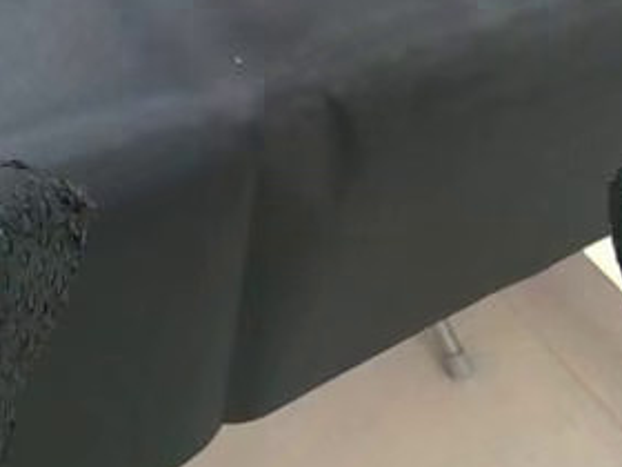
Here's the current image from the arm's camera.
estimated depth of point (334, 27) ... 0.199 meters
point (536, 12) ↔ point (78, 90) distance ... 0.115 meters
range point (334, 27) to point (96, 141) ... 0.063 meters
